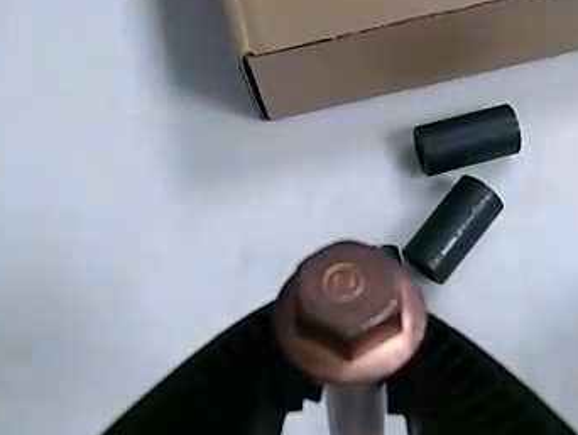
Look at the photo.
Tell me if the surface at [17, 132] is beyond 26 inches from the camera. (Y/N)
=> N
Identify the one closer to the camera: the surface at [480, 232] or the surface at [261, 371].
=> the surface at [261, 371]
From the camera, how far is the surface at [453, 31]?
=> 9.7 inches
